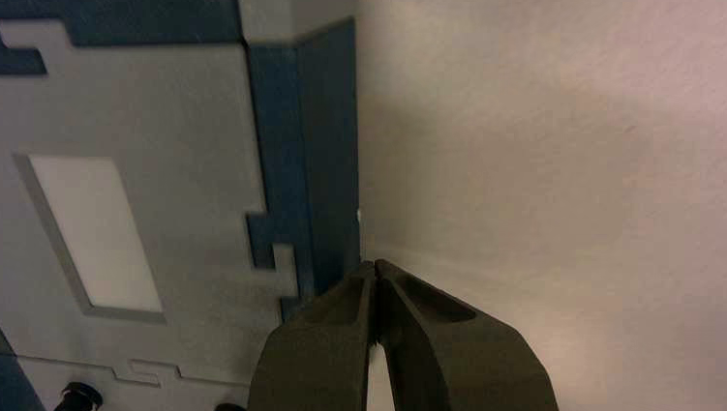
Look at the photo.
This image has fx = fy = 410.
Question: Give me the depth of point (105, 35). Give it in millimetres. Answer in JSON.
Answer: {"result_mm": 79}

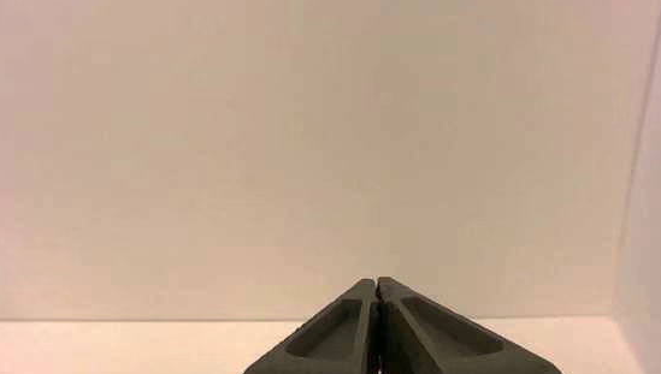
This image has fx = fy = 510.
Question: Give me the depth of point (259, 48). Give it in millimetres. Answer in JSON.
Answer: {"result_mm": 540}

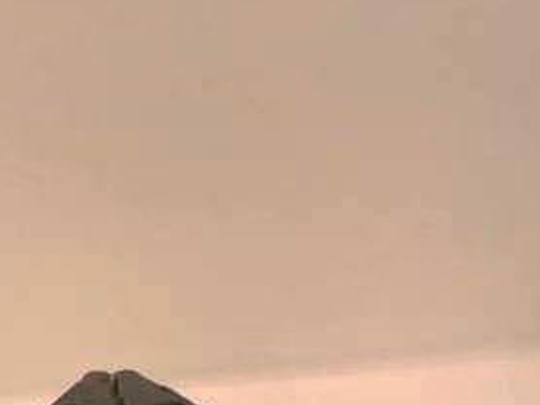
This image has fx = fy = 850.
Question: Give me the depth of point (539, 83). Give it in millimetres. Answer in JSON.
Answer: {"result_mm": 676}

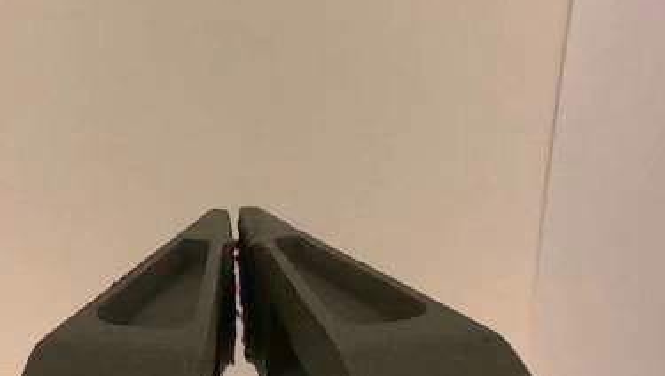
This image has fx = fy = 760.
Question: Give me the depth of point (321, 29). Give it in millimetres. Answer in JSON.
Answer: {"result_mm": 568}

